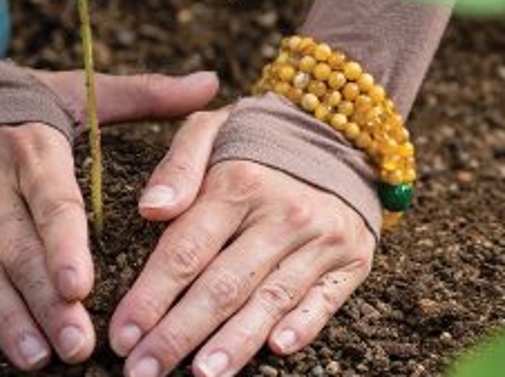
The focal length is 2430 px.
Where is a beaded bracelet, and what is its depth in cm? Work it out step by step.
Pixel: (347, 112)
Endpoints: (284, 39), (412, 199)
Apparent size = √((412 − 284)² + (199 − 39)²) = 205 px
Actual size ≈ 9.8 cm
Depth = focal length × actual size / apparent size = 2430 × 9.8 / 205 = 116.2 cm
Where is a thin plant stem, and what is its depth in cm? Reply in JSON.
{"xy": [81, 12], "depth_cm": 104.0}
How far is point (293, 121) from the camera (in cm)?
114.7
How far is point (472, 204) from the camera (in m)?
1.286
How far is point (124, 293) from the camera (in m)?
1.099
